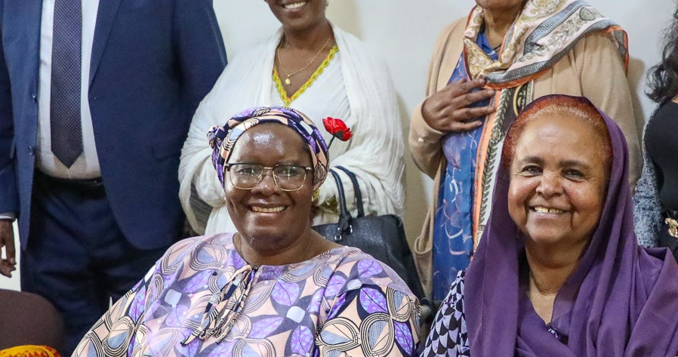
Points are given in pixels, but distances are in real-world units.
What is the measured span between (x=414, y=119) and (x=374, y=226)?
402 millimetres

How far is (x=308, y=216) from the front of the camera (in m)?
2.66

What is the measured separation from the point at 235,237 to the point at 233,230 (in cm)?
56

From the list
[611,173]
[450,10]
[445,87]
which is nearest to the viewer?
[611,173]

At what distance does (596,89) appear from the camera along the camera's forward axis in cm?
315

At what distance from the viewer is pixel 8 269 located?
153 inches

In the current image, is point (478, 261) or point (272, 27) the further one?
point (272, 27)

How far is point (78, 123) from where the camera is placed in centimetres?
367

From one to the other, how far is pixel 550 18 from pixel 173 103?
3.97 feet

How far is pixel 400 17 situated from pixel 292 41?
653 millimetres

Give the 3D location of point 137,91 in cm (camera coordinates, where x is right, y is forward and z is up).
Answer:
(-59, 364, 26)

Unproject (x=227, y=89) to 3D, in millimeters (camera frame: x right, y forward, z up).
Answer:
(-324, 3581, 263)

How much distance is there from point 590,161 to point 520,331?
36cm

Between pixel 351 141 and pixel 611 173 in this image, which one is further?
pixel 351 141

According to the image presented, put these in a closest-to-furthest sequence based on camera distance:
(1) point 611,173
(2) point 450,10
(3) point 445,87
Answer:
(1) point 611,173 → (3) point 445,87 → (2) point 450,10

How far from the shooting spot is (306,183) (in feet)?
8.59

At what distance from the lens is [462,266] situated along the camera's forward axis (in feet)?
10.8

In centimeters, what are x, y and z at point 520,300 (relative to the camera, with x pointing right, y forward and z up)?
(36, 235, -24)

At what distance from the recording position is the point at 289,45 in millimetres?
3627

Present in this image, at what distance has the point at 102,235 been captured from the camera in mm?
3721

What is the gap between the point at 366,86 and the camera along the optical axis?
3.46 meters

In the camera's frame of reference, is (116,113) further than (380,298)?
Yes

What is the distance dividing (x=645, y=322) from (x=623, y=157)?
12.8 inches
